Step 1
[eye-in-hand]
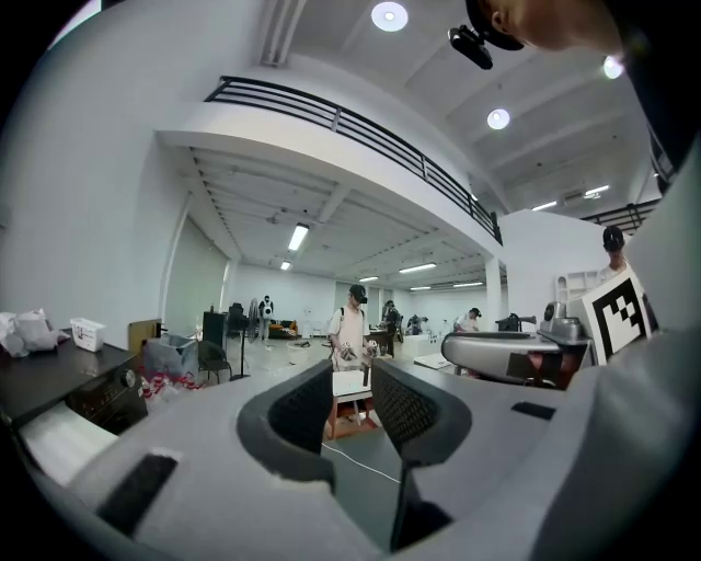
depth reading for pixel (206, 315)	2.38 m
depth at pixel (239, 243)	4.04 m
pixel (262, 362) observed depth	3.09 m
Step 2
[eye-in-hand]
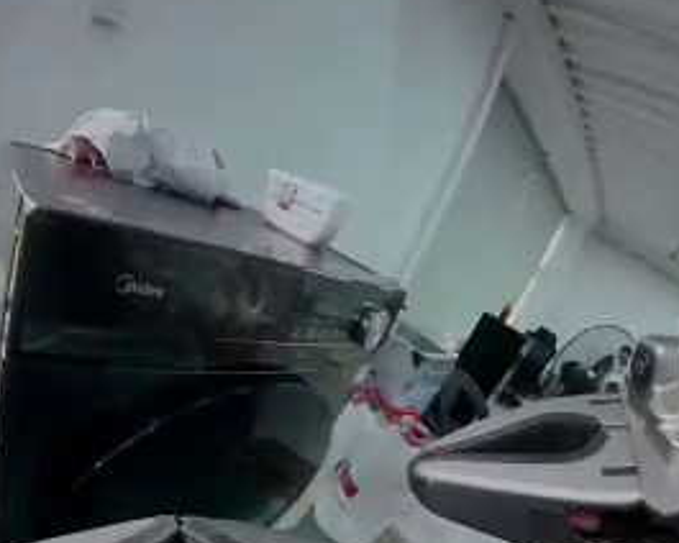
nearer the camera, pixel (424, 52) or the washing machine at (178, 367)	The washing machine at (178, 367)
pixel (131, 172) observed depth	0.51 m
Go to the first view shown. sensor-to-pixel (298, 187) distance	1.95 m
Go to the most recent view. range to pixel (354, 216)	1.93 m
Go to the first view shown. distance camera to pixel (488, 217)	3.32 m
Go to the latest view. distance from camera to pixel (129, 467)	0.33 m
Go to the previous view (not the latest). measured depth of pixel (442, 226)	2.10 m
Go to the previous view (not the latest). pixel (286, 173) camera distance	1.70 m
